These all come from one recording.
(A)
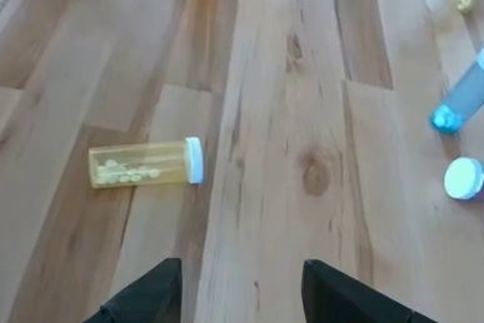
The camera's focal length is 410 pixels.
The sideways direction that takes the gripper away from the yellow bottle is right.
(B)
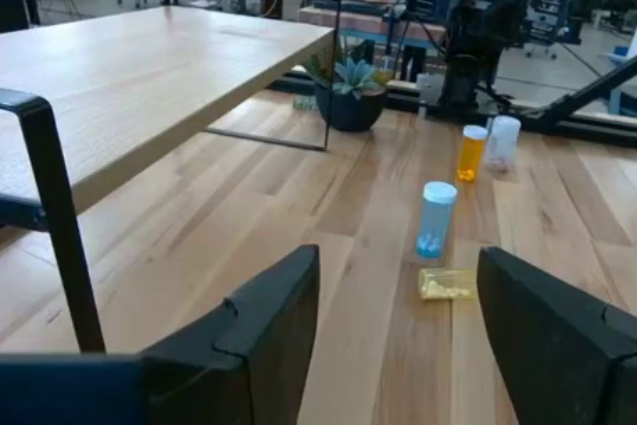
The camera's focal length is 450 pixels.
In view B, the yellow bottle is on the right.
